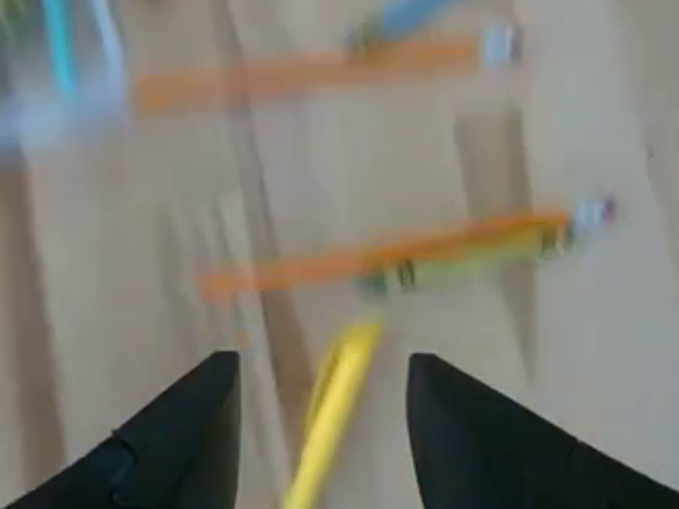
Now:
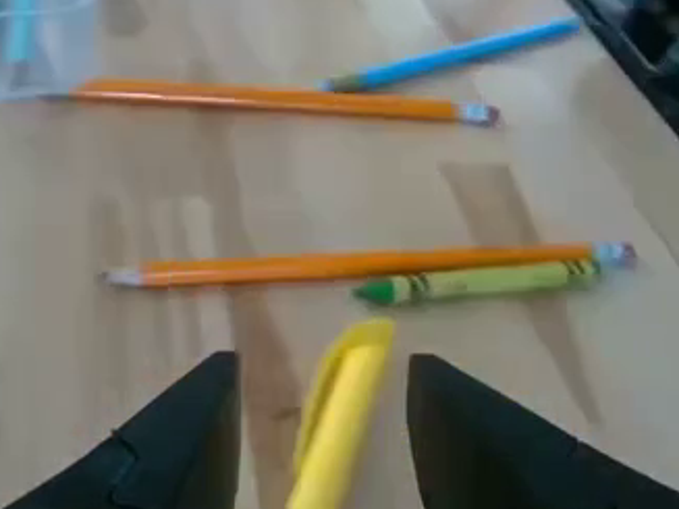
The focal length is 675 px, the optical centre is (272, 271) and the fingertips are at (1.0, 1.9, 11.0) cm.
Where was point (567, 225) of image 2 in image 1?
[561, 173]
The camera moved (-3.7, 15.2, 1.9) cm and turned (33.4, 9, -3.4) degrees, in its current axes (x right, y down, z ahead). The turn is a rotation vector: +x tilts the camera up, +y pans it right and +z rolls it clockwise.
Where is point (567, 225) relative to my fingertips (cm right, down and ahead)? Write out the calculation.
Match in image 1: (561, 173)
Lens distortion: small
With the camera's turn undone = (561, 173) rotated by (-33.4, -9, 3.4) degrees = (455, 598)
Disparity in y = 598 - 225 = 373 px
Pixels from centre = 598 - 271 = 327 px
Depth = (focal length · move down - pixels from centre · move ahead) / disparity = (675 · 15.2 - 327 · 1.9) / 373 = (10260 - 621.3) / 373 = 9638.7 / 373 = 25.8 cm
Right of the camera = (x - centre x) · depth / focal length = (567 - 272) · 25.8 / 675 = 11.3 cm
Down from the camera = (y - centre y) · depth / focal length = (225 - 271) · 25.8 / 675 = -1.8 cm
Offset = (right, down, depth) - fingertips = (11.3, -1.8, 25.8) - (1.0, 1.9, 11.0) = (10.3, -3.7, 14.8) cm
Between the fingers? no
